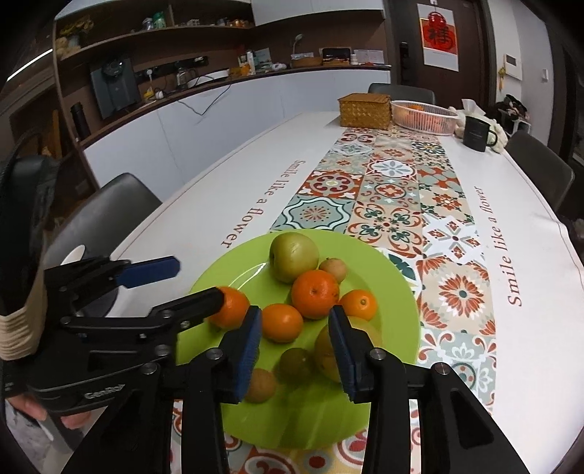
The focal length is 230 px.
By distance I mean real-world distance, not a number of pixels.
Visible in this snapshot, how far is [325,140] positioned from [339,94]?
126.5 cm

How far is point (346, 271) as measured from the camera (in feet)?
0.677

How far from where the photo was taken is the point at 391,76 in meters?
1.162

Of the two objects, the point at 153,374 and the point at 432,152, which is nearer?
the point at 153,374

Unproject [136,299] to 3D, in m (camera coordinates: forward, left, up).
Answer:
(0.243, 0.214, -0.065)

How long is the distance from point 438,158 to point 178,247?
0.562m

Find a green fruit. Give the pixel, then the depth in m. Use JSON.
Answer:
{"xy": [295, 365], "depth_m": 0.145}

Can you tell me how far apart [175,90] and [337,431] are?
1.629 meters

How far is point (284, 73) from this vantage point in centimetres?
139.1

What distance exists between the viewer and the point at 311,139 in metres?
0.561

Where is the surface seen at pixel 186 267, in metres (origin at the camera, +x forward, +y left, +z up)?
(0.272, 0.143, -0.021)

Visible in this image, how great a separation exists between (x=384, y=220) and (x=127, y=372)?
302 millimetres

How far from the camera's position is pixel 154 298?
24.1 centimetres

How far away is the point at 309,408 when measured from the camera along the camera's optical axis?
132 millimetres

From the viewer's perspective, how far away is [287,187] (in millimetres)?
376

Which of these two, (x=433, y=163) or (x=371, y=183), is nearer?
(x=371, y=183)

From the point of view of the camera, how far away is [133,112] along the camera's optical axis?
615mm
